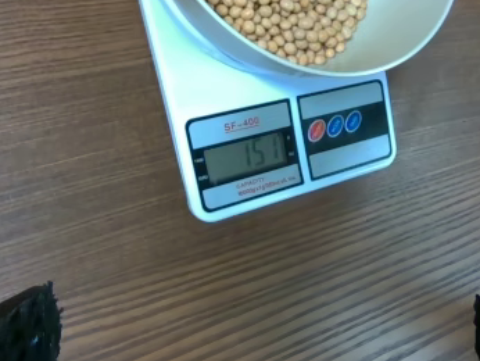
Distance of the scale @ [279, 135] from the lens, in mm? The scale @ [279, 135] sits about 279 millimeters away.
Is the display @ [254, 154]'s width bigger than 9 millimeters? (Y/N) Y.
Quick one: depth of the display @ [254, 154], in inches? That's 10.8 inches.
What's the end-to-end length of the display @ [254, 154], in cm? I'd put the display @ [254, 154] at 4.9 centimeters.
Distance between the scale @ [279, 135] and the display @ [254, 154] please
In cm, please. Estimated: 2.0 centimeters.
